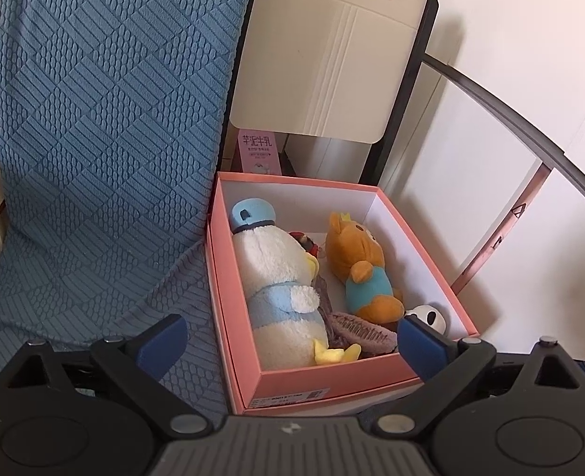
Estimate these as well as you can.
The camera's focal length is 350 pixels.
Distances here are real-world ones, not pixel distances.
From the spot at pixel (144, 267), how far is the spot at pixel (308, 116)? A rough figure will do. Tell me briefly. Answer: Around 38 centimeters, point to point.
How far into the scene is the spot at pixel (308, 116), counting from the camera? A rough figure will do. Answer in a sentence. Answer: I'd say 60 centimeters.
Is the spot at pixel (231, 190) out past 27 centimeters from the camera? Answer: yes
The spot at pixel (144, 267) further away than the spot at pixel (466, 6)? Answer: no
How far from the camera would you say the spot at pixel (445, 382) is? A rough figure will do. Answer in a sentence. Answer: The depth is 7 centimeters.
